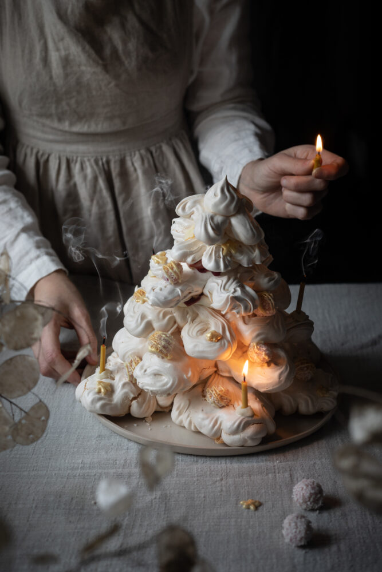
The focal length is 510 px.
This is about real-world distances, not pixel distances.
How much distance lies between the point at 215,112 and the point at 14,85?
516 mm

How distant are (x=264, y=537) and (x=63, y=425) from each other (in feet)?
1.22

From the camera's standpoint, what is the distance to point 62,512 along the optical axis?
0.68 meters

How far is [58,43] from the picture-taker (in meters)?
1.09

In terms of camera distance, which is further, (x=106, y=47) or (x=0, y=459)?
(x=106, y=47)

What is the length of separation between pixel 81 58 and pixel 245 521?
0.97 meters

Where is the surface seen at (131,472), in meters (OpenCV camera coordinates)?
(-0.09, 0.27, 0.74)

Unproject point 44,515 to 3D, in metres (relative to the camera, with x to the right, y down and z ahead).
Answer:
(-0.19, 0.30, 0.67)

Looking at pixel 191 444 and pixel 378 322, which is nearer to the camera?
pixel 191 444

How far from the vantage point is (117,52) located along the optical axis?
113 centimetres

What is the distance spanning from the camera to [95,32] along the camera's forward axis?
1.11 metres

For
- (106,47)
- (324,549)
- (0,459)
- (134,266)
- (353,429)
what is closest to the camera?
(353,429)

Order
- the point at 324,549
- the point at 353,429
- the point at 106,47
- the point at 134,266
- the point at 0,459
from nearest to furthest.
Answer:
1. the point at 353,429
2. the point at 324,549
3. the point at 0,459
4. the point at 106,47
5. the point at 134,266

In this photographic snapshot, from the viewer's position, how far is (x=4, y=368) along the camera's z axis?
1.70 feet

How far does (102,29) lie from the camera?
1.11 metres

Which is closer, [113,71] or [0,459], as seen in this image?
[0,459]

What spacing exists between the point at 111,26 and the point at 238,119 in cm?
38

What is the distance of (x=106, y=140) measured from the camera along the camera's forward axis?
1228 millimetres

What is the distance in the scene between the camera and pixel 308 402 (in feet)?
2.72

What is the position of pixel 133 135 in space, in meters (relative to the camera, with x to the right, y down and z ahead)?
(-0.14, -0.37, 1.25)

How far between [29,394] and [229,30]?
996mm

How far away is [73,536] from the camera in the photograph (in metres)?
0.64

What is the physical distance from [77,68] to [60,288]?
50 cm
